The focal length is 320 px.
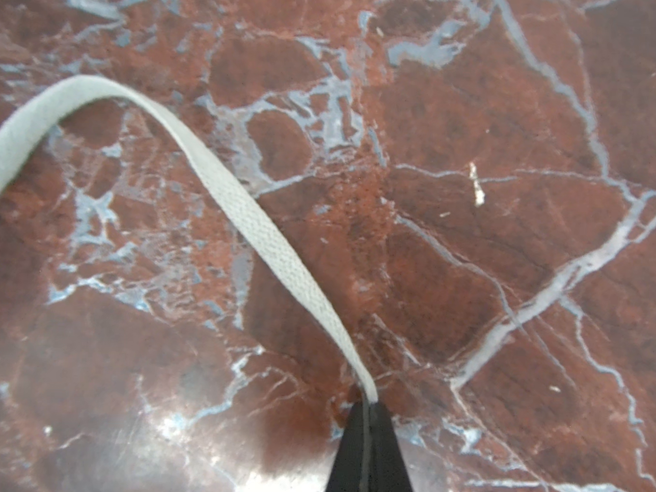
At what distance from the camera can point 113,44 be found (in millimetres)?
99

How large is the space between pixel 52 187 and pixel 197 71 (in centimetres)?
5.1

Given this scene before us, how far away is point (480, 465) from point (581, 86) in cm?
11.3

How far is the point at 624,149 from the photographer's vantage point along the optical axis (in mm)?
88

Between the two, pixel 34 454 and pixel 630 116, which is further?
pixel 34 454

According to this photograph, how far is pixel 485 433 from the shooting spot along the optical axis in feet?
0.316

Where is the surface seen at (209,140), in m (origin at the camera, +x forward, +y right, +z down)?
(0.099, -0.033, -0.029)

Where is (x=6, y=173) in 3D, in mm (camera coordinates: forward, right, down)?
(103, -89, -19)

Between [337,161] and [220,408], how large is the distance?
0.077 metres

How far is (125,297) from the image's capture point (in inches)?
4.07

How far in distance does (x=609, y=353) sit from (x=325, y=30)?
0.126 metres

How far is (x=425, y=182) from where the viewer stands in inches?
3.69

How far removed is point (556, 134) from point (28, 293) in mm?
161

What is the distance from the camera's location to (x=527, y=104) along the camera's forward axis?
0.090m

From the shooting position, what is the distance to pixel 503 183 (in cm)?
9.2

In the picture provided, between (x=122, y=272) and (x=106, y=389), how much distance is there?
33 millimetres

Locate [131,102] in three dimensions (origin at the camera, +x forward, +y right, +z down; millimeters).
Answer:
(100, -55, -38)

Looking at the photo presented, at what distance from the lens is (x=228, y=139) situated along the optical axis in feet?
0.322

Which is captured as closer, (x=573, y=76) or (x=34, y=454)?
(x=573, y=76)

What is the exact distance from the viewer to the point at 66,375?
4.18 inches
